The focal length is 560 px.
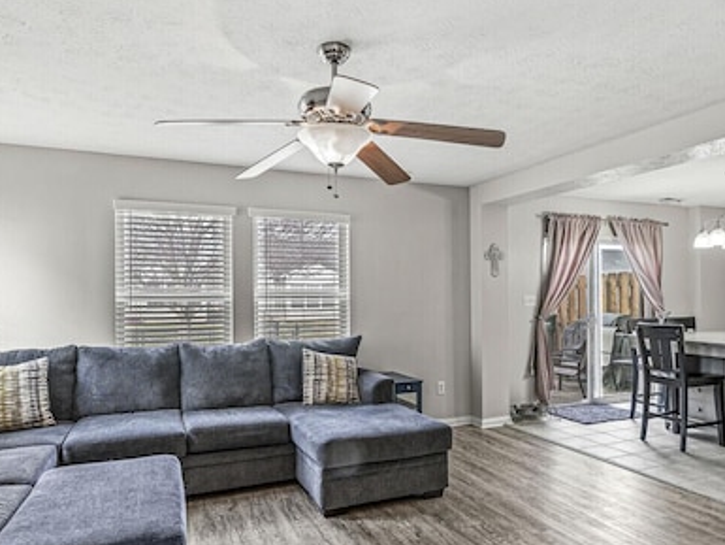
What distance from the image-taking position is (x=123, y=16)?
2379mm

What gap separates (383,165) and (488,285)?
296 centimetres

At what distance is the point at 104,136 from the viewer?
4089mm

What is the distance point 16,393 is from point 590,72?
154 inches

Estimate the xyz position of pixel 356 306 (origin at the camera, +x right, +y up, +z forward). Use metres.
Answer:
(-0.05, -0.33, 5.35)

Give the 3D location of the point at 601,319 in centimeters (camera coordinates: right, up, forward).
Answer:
(299, -59, 684)

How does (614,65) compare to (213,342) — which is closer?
(614,65)

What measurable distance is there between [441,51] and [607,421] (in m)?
4.56

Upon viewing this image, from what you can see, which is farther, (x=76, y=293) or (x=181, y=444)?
(x=76, y=293)

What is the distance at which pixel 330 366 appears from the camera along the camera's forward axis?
14.4 ft

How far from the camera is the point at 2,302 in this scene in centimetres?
425

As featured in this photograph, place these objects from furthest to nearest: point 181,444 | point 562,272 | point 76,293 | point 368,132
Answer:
point 562,272
point 76,293
point 181,444
point 368,132

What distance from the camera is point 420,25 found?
2.42 metres

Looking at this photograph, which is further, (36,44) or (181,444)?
(181,444)

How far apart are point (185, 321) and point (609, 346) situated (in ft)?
16.8

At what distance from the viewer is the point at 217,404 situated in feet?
13.7

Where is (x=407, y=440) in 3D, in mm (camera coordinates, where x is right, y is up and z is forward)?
(291, -1068, 3481)

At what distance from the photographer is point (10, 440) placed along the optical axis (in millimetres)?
3293

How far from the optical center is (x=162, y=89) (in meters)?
3.18

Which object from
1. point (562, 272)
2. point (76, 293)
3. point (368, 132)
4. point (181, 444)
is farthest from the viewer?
point (562, 272)

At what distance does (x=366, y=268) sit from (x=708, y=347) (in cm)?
318

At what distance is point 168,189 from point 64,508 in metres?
3.05

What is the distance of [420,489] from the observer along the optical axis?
3.55 m
